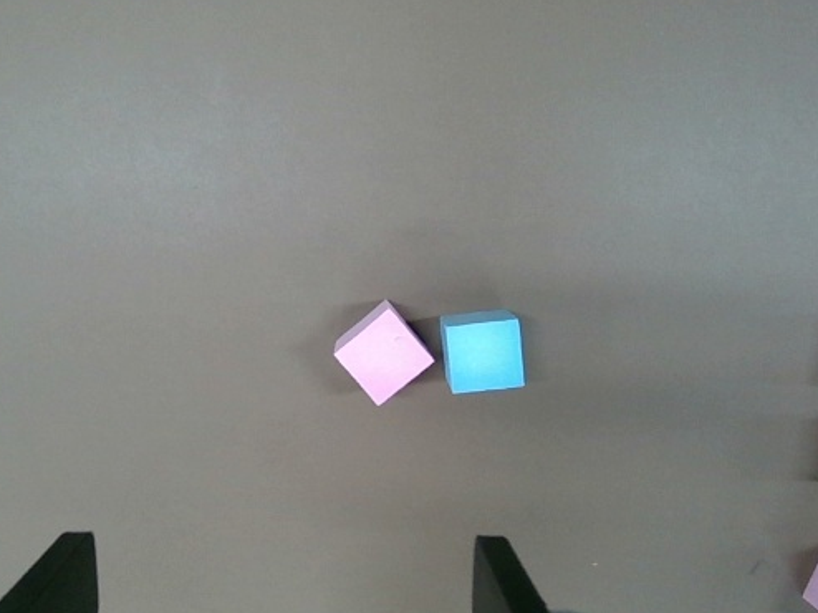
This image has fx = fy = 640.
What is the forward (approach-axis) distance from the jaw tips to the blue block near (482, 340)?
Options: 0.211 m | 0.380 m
0.380 m
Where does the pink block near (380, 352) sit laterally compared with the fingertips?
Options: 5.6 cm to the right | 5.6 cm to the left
5.6 cm to the right
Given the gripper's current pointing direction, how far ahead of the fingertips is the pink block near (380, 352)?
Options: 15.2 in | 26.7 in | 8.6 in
15.2 in
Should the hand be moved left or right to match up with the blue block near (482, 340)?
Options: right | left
right
